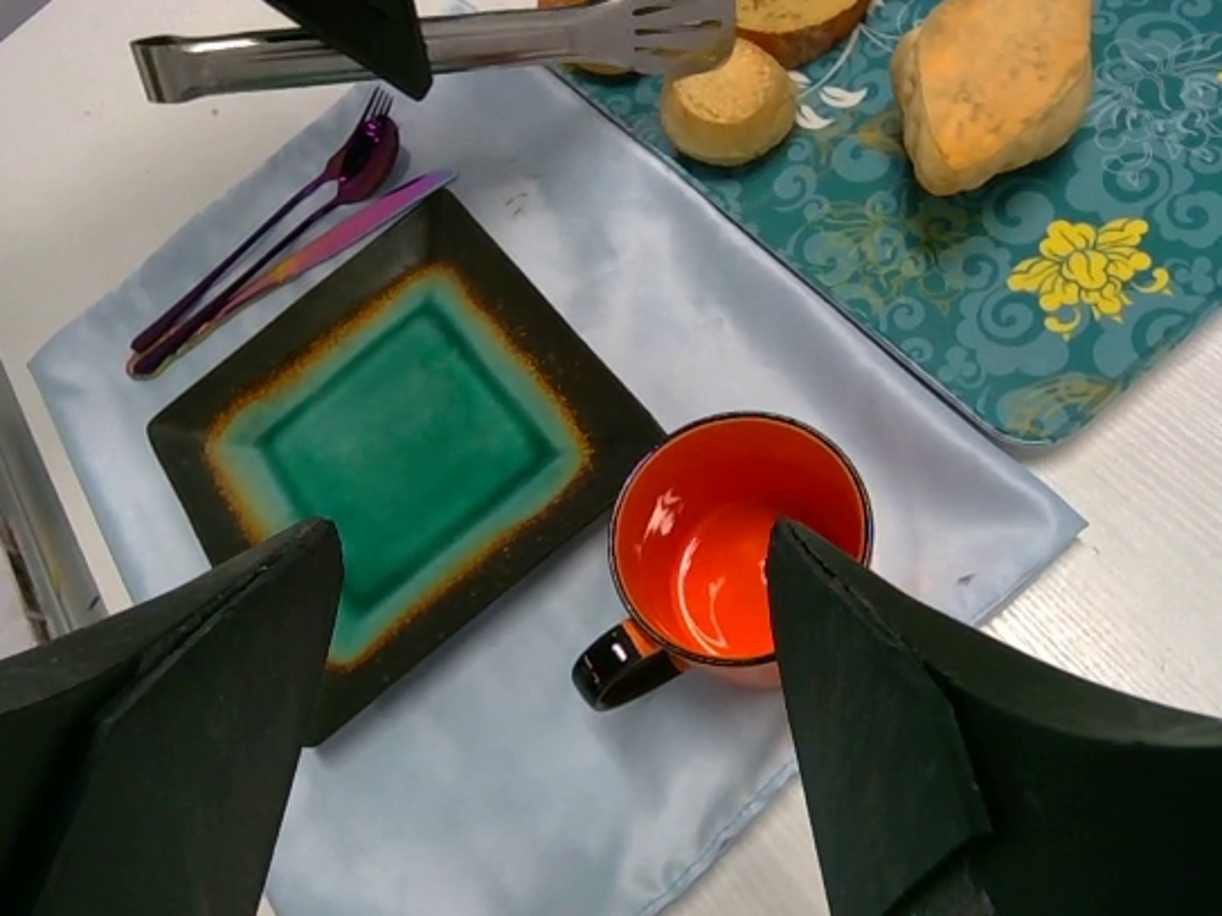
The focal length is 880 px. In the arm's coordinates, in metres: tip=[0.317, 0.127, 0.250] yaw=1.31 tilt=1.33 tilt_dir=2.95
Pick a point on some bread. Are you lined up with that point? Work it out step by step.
Bread: pixel (732, 104)
Going straight down, the gripper lands at: (727, 720)
Offset right in the picture ~ 0.025 m
Offset up in the picture ~ 0.276 m
Picture right, in the arm's axes = (cos(yaw), sin(yaw)) = (cos(1.31), sin(1.31)) = (0.258, 0.966)
Picture up, in the arm's axes = (-sin(yaw), cos(yaw)) = (-0.966, 0.258)
Move = offset right * picture right + offset up * picture up = 0.025 * (0.258, 0.966) + 0.276 * (-0.966, 0.258) = (-0.260, 0.095) m
New position = tip + move = (0.317, 0.127) + (-0.260, 0.095) = (0.057, 0.222) m
Length of the move = sqrt((-0.260)**2 + 0.095**2) = 0.277 m
Lined up (within 0.02 m)? 0.277 >= 0.02, so no
